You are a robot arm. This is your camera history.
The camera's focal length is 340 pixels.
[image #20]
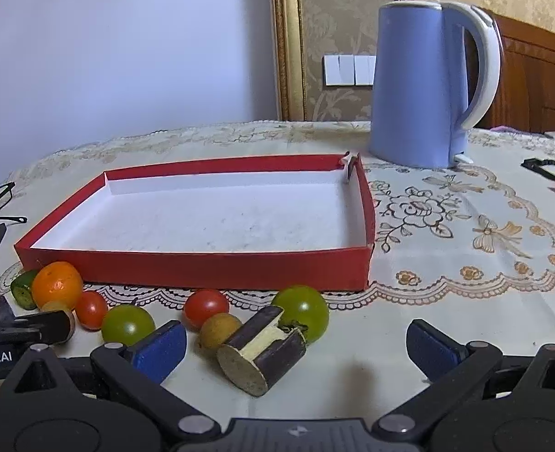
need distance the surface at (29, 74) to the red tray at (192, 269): About 1152 mm
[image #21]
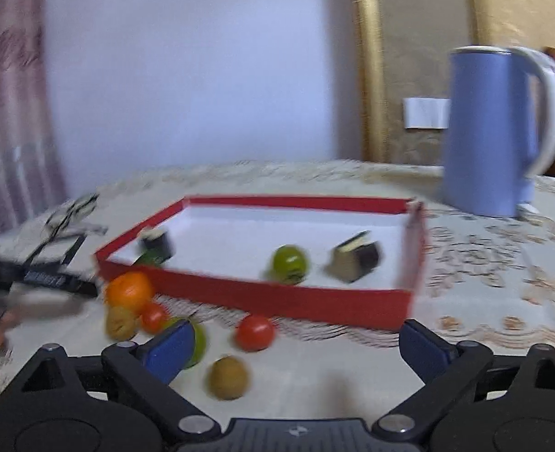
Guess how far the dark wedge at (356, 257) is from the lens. About 275 mm
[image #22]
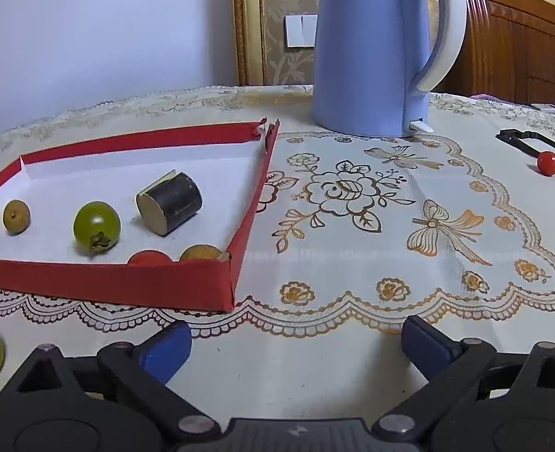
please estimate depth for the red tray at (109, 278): About 158 mm
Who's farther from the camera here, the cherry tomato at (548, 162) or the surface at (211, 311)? The cherry tomato at (548, 162)
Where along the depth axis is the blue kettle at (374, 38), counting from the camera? About 306 mm
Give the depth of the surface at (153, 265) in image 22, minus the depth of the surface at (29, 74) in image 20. -700 mm
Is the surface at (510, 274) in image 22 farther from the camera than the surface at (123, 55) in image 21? No
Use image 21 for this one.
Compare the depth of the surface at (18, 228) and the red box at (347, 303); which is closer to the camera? The red box at (347, 303)
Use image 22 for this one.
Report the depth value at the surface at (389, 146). About 335 mm
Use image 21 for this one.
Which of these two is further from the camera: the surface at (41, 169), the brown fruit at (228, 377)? The surface at (41, 169)
